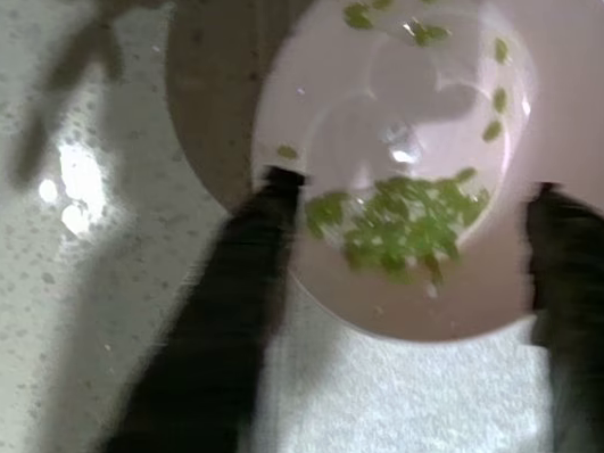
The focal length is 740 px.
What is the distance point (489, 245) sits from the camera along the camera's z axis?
0.263 metres

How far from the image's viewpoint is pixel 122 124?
24.4 cm

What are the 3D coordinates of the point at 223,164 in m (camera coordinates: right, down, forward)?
(-0.026, -0.021, 0.256)

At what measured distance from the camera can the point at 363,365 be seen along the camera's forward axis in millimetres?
292

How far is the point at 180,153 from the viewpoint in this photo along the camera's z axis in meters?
0.251

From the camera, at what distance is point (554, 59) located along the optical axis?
0.796ft

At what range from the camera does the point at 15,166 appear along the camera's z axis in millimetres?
239

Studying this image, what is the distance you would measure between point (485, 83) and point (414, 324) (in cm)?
8.7

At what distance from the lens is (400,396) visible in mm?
300

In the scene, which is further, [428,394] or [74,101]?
[428,394]

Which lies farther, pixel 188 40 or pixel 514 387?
pixel 514 387

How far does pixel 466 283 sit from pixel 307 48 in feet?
0.316

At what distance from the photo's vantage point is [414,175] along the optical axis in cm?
26.2

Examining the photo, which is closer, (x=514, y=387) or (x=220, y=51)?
(x=220, y=51)

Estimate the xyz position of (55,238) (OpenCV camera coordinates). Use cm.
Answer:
(-8.1, 0.4, 24.8)

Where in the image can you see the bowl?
(514, 109)

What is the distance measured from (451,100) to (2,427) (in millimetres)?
193

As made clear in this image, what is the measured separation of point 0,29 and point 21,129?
0.098 ft
